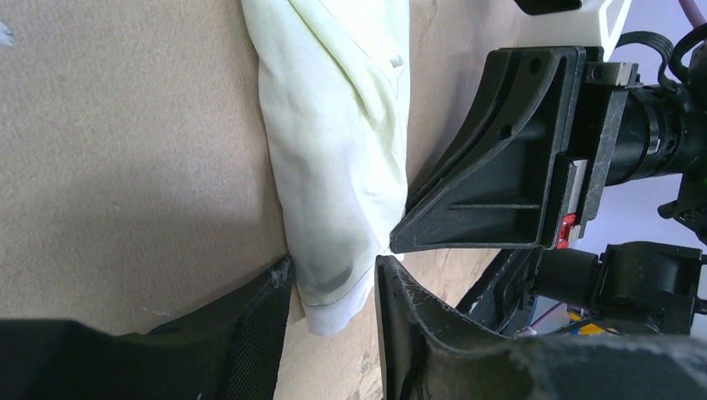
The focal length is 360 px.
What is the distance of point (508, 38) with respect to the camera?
0.930 feet

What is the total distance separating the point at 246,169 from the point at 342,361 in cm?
12.2

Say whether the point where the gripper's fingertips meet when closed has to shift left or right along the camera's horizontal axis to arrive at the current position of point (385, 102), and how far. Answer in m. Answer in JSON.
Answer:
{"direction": "right", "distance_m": 0.019}

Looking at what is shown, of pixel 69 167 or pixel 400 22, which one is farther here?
pixel 400 22

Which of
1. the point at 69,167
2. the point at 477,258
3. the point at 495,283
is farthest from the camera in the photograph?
the point at 495,283

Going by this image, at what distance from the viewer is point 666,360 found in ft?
0.108

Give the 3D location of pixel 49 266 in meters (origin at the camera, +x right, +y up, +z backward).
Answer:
(-0.080, -0.016, -0.091)

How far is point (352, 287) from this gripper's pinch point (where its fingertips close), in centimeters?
1.7

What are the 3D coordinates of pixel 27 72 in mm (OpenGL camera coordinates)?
(-77, 30, -82)

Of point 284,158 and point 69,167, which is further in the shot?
point 284,158

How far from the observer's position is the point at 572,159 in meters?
0.172

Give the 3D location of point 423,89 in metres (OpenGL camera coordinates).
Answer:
(0.038, 0.066, -0.207)

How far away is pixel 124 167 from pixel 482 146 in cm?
15.2

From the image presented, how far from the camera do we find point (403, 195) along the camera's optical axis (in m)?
0.175

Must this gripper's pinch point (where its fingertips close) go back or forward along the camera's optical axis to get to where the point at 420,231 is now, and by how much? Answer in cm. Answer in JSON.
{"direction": "forward", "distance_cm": 4.2}

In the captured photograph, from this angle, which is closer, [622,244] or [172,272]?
[172,272]

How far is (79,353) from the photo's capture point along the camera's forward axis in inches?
1.47

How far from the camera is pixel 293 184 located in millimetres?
134

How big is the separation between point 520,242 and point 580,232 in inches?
1.18

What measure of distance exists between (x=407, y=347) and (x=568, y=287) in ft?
1.201

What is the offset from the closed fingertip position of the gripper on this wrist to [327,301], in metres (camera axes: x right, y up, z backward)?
(-0.006, -0.017, -0.007)

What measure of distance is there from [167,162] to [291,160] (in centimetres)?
4.0

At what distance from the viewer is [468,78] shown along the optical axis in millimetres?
244

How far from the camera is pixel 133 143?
0.331ft

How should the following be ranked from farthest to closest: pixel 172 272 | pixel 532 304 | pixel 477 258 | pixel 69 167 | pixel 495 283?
pixel 532 304 > pixel 495 283 > pixel 477 258 > pixel 172 272 > pixel 69 167

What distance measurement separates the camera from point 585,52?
0.543ft

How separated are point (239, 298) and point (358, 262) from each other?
68 mm
